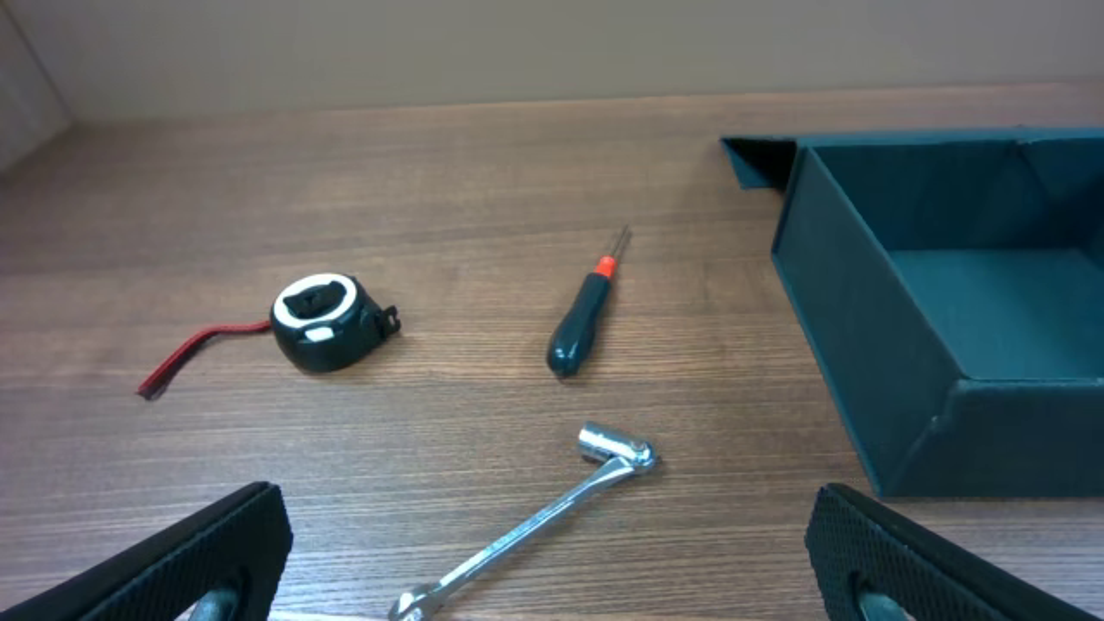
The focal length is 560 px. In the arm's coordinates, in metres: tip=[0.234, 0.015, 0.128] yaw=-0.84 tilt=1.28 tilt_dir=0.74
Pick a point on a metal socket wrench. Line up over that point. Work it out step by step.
Metal socket wrench: pixel (627, 456)
Spot straight below the gripper: below the image
Gap right in the image ≈ 0.028 m
Gap up in the image ≈ 0.092 m
Image right, in the arm's axes = (cos(yaw), sin(yaw)) = (cos(-0.84), sin(-0.84)) = (0.667, -0.745)
Image up, in the arm's axes = (-sin(yaw), cos(yaw)) = (0.745, 0.667)
Move = gap right × image right + gap up × image up = 0.028 × (0.667, -0.745) + 0.092 × (0.745, 0.667) = (0.087, 0.041) m
New position = tip + move = (0.234, 0.015) + (0.087, 0.041) = (0.321, 0.056) m
Distance to move = √(0.087² + 0.041²) = 0.096 m
Already lined up (within 0.02 m)? 0.096 ≥ 0.02, so no
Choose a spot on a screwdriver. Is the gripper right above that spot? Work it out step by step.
Screwdriver: pixel (573, 337)
Spot straight below the gripper: below the image
Gap right in the image ≈ 0.005 m
Gap up in the image ≈ 0.162 m
Image right, in the arm's axes = (cos(yaw), sin(yaw)) = (cos(-0.84), sin(-0.84)) = (0.667, -0.745)
Image up, in the arm's axes = (-sin(yaw), cos(yaw)) = (0.745, 0.667)
Move = gap right × image right + gap up × image up = 0.005 × (0.667, -0.745) + 0.162 × (0.745, 0.667) = (0.124, 0.104) m
New position = tip + move = (0.234, 0.015) + (0.124, 0.104) = (0.358, 0.119) m
Distance to move = √(0.124² + 0.104²) = 0.162 m
Lined up (within 0.02 m)? 0.162 ≥ 0.02, so no
